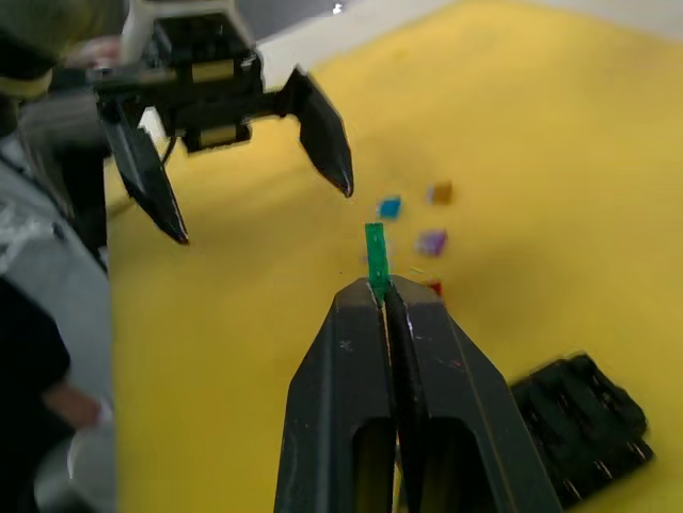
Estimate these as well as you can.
Which one is farther, camera-wise: the spot at pixel (254, 76) or the spot at pixel (400, 337)? Tell me briefly. Answer: The spot at pixel (254, 76) is deeper.
How far into the scene is the spot at pixel (188, 87), counting from the camera? Tell me briefly. Answer: The spot at pixel (188, 87) sits about 0.19 metres away.
please estimate depth for the spot at pixel (621, 414)
Tell me briefly. Answer: Its depth is about 0.16 metres.
What is the depth value of the spot at pixel (308, 379)? Tell me briefly. Answer: Somewhere near 0.06 metres.
Camera distance of the spot at pixel (644, 467)? Tell me briefly. Answer: Roughly 0.17 metres from the viewpoint.
Estimate the camera's range to the spot at pixel (155, 160). Tell me briefly. Answer: The camera is 0.17 metres from the spot at pixel (155, 160).
Not the pixel distance, the real one: how far is the spot at pixel (155, 160) from the spot at pixel (644, 467)? Tell me briefly. Answer: ~0.23 metres
